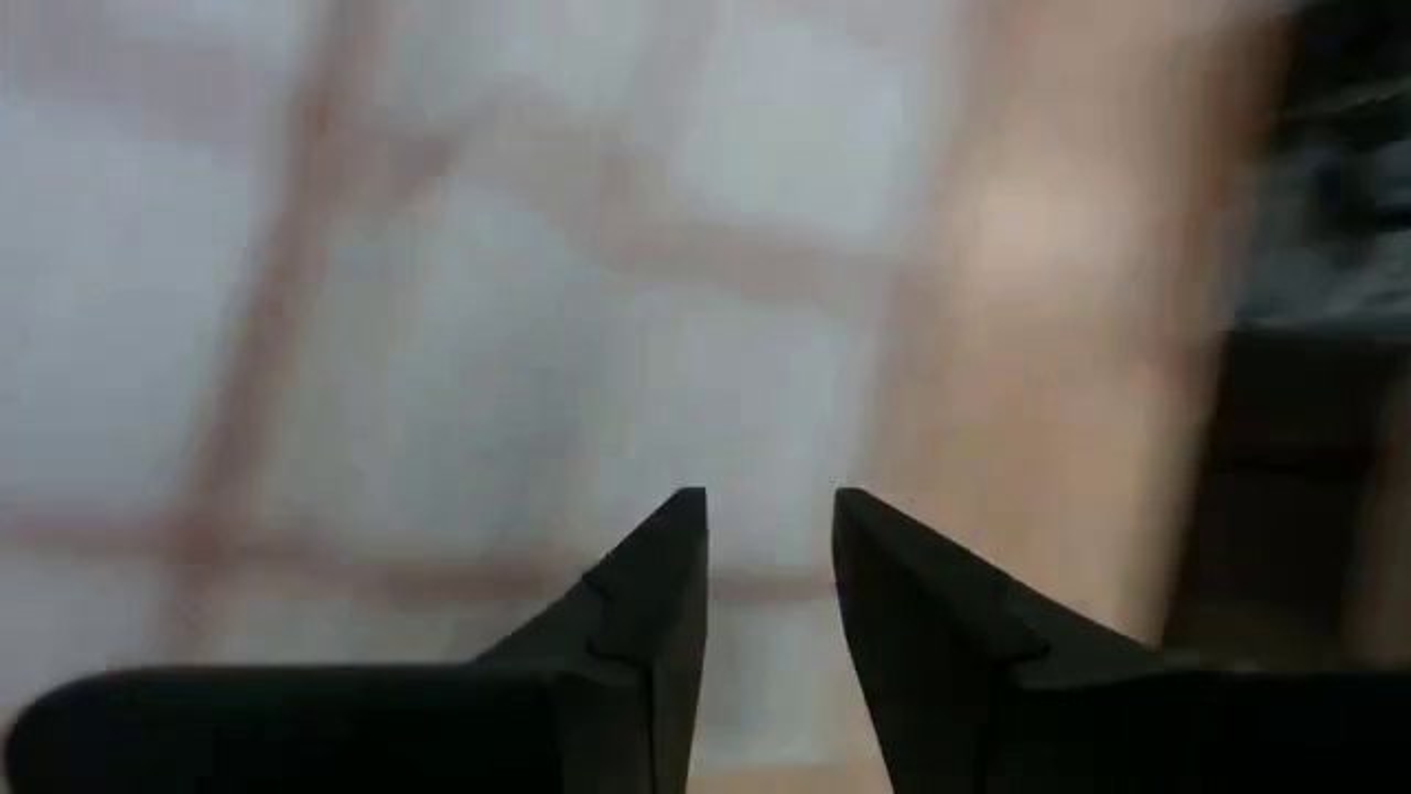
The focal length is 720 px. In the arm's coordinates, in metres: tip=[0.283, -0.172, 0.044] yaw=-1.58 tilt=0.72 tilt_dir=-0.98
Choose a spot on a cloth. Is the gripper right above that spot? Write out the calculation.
Cloth: at (444, 290)
Going straight down, the gripper lands at: (623, 503)
Error right in the image ≈ -0.037 m
Error up in the image ≈ 0.041 m
Image right, in the arm's axes = (cos(yaw), sin(yaw)) = (cos(-1.58), sin(-1.58)) = (-0.009, -1.000)
Image up, in the arm's axes = (-sin(yaw), cos(yaw)) = (1.000, -0.009)
Move = error right × image right + error up × image up = -0.037 × (-0.009, -1.000) + 0.041 × (1.000, -0.009) = (0.041, 0.037) m
New position = tip + move = (0.283, -0.172) + (0.041, 0.037) = (0.324, -0.135) m
Distance to move = √(0.041² + 0.037²) = 0.055 m
Lined up (within 0.02 m)? 0.055 ≥ 0.02, so no
